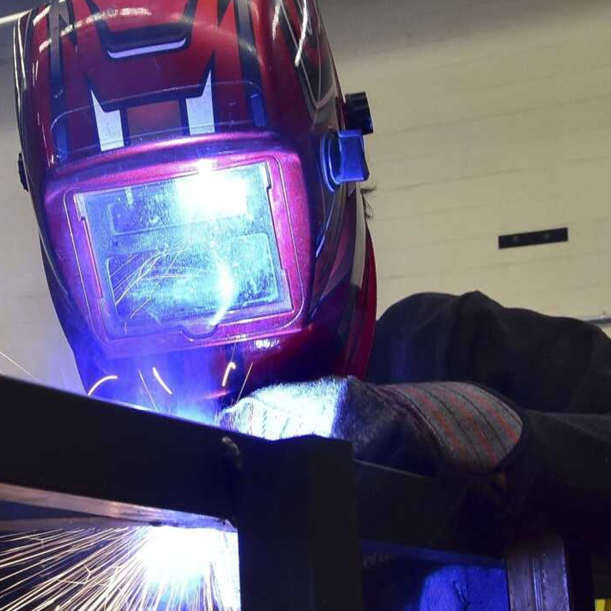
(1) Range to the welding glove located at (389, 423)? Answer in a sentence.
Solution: The welding glove located at (389, 423) sits about 1.21 metres away.
